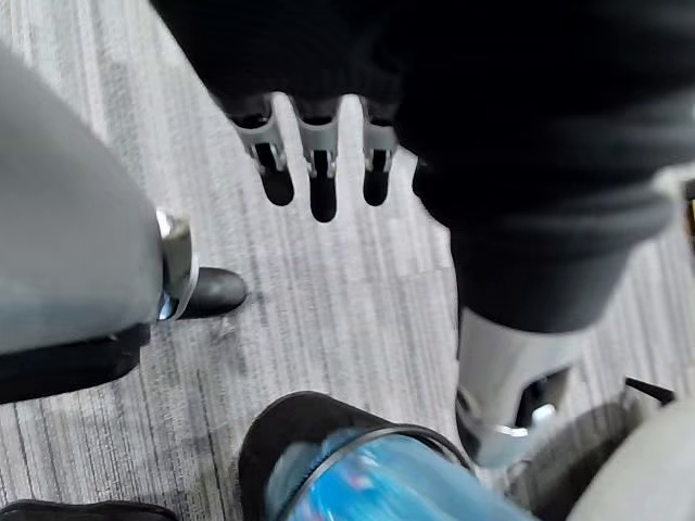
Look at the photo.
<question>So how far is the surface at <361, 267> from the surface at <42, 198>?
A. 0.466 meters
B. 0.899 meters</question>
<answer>A</answer>
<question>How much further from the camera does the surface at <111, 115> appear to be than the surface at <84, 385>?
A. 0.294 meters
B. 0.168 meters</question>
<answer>A</answer>
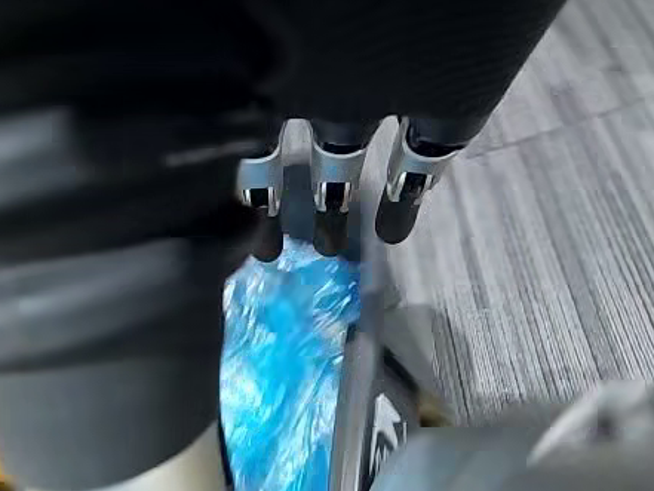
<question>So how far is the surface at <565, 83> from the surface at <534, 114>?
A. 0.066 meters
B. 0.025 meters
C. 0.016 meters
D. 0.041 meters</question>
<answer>A</answer>
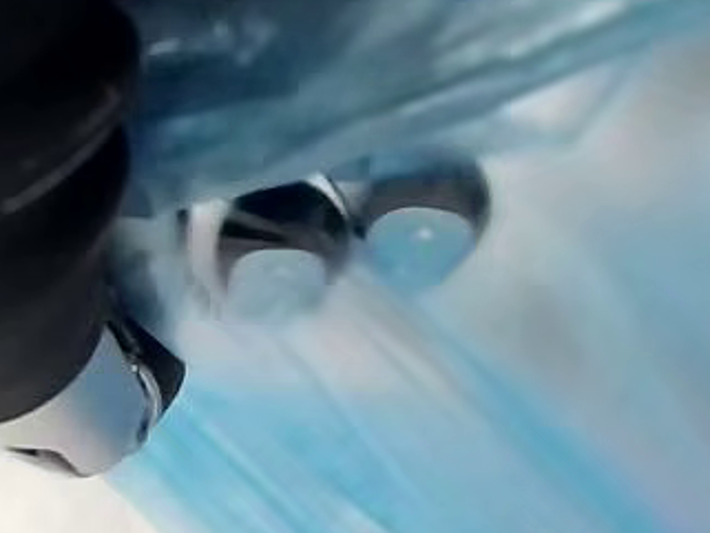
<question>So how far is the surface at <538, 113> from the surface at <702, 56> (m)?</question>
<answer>0.019 meters</answer>
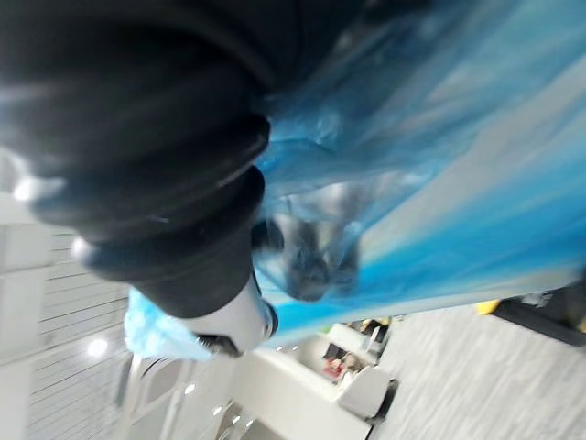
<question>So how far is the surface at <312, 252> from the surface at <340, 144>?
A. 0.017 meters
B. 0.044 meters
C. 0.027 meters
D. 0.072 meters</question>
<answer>B</answer>
